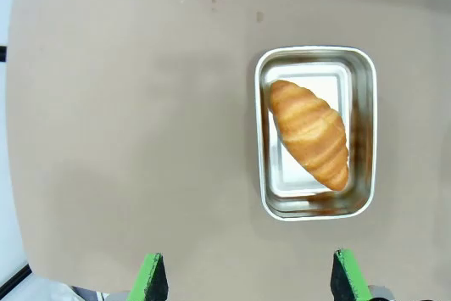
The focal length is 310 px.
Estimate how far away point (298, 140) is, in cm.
32.0
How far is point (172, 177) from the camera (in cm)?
38.3
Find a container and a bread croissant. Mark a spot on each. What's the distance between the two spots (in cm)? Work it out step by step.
Container: at (337, 73), depth ≈ 33.7 cm
Bread croissant: at (311, 127), depth ≈ 31.2 cm
Difference in the image plane ≈ 8.1 cm
Depth difference = 33.7 - 31.2 = 2.5 cm
Total distance = √(difference in the image plane² + depth difference²) = √(8.1² + 2.5²) = 8.5 cm
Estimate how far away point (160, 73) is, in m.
0.348
